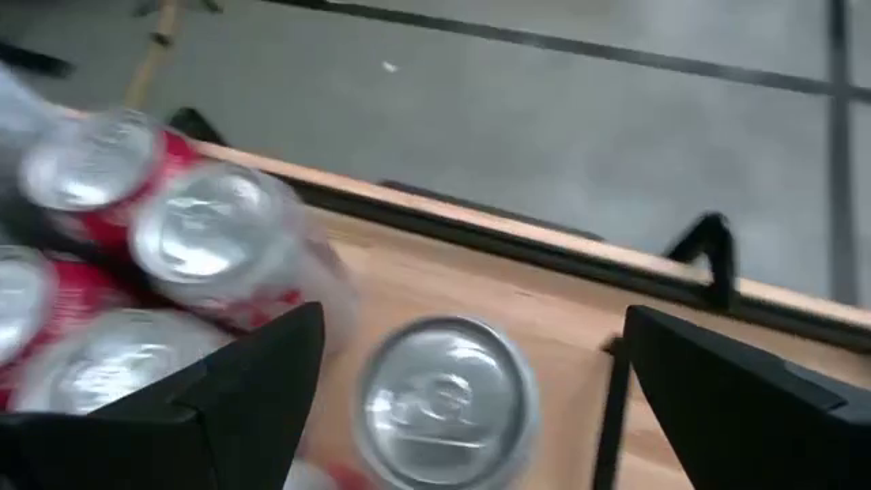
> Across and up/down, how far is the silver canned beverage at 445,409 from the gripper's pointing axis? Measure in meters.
Go 0.010 m to the left and 0.040 m down.
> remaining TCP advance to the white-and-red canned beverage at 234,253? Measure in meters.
0.057 m ahead.
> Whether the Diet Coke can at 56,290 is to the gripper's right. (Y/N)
N.
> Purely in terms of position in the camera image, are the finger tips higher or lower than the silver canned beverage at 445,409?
In the camera image, the finger tips appear higher than the silver canned beverage at 445,409.
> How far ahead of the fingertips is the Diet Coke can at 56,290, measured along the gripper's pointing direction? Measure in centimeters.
5.2 cm in the pointing direction.
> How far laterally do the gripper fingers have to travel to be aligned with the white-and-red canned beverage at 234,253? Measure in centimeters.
Something like 8.8 cm to the left.
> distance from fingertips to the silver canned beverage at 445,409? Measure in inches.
Close to 1.7 in.
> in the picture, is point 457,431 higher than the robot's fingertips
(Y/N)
N.
